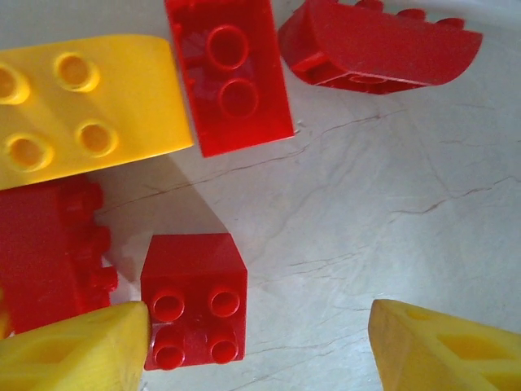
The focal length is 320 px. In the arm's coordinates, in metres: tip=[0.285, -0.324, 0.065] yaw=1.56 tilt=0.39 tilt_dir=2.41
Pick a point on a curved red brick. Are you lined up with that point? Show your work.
Curved red brick: at (379, 45)
Spot straight below the gripper: (252, 305)
Gap right in the picture ~ 0.042 m
Gap up in the picture ~ 0.080 m
Picture right, in the arm's axes = (cos(yaw), sin(yaw)) = (cos(1.56), sin(1.56)) = (0.011, 1.000)
Picture up, in the arm's axes = (-sin(yaw), cos(yaw)) = (-1.000, 0.011)
Move = gap right * picture right + gap up * picture up = 0.042 * (0.011, 1.000) + 0.080 * (-1.000, 0.011) = (-0.080, 0.043) m
New position = tip + move = (0.285, -0.324) + (-0.080, 0.043) = (0.205, -0.281) m
Distance to move = sqrt((-0.080)**2 + 0.043**2) = 0.091 m
Lined up (within 0.02 m)? 0.091 >= 0.02, so no
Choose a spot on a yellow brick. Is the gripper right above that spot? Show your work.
Yellow brick: at (81, 105)
Spot straight below the gripper: (252, 305)
Gap right in the picture ~ -0.043 m
Gap up in the picture ~ 0.060 m
Picture right, in the arm's axes = (cos(yaw), sin(yaw)) = (cos(1.56), sin(1.56)) = (0.011, 1.000)
Picture up, in the arm's axes = (-sin(yaw), cos(yaw)) = (-1.000, 0.011)
Move = gap right * picture right + gap up * picture up = -0.043 * (0.011, 1.000) + 0.060 * (-1.000, 0.011) = (-0.060, -0.042) m
New position = tip + move = (0.285, -0.324) + (-0.060, -0.042) = (0.225, -0.366) m
Distance to move = sqrt((-0.060)**2 + (-0.042)**2) = 0.073 m
Lined up (within 0.02 m)? 0.073 >= 0.02, so no
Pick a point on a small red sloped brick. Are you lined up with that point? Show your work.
Small red sloped brick: at (194, 297)
Spot straight below the gripper: (252, 305)
Gap right in the picture ~ -0.018 m
Gap up in the picture ~ 0.005 m
Picture right, in the arm's axes = (cos(yaw), sin(yaw)) = (cos(1.56), sin(1.56)) = (0.011, 1.000)
Picture up, in the arm's axes = (-sin(yaw), cos(yaw)) = (-1.000, 0.011)
Move = gap right * picture right + gap up * picture up = -0.018 * (0.011, 1.000) + 0.005 * (-1.000, 0.011) = (-0.005, -0.018) m
New position = tip + move = (0.285, -0.324) + (-0.005, -0.018) = (0.280, -0.342) m
Distance to move = sqrt((-0.005)**2 + (-0.018)**2) = 0.019 m
Lined up (within 0.02 m)? 0.019 < 0.02, so yes
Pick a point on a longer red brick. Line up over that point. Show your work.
Longer red brick: at (228, 74)
Spot straight below the gripper: (252, 305)
Gap right in the picture ~ -0.004 m
Gap up in the picture ~ 0.072 m
Picture right, in the arm's axes = (cos(yaw), sin(yaw)) = (cos(1.56), sin(1.56)) = (0.011, 1.000)
Picture up, in the arm's axes = (-sin(yaw), cos(yaw)) = (-1.000, 0.011)
Move = gap right * picture right + gap up * picture up = -0.004 * (0.011, 1.000) + 0.072 * (-1.000, 0.011) = (-0.072, -0.003) m
New position = tip + move = (0.285, -0.324) + (-0.072, -0.003) = (0.213, -0.327) m
Distance to move = sqrt((-0.072)**2 + (-0.003)**2) = 0.072 m
Lined up before moving (within 0.02 m)? 0.072 >= 0.02, so no
